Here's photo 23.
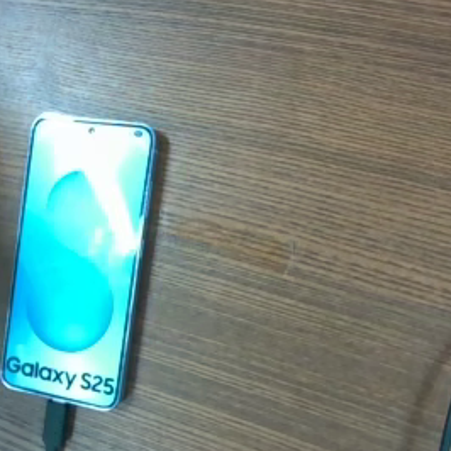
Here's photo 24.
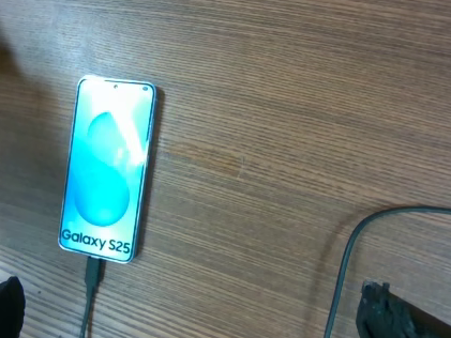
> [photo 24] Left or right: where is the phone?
left
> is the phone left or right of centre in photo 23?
left
